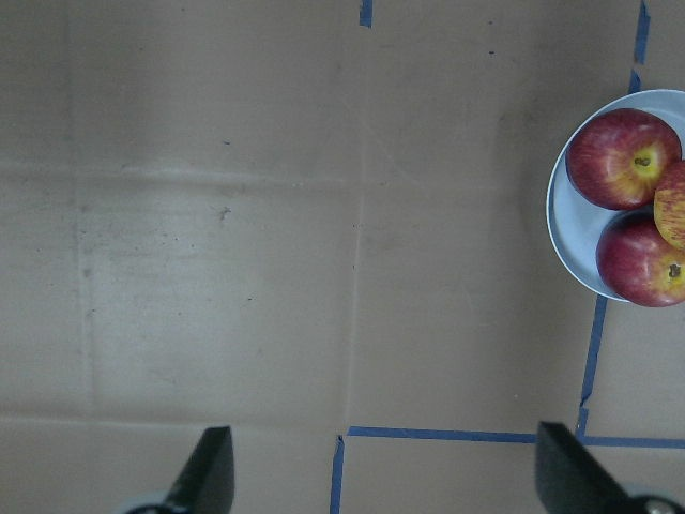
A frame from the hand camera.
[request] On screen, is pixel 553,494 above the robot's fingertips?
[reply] no
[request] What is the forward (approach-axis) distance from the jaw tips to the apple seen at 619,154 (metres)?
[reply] ~0.222 metres
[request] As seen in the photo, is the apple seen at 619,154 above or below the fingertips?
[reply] above
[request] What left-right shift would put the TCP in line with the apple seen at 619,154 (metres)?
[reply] 0.191 metres to the right
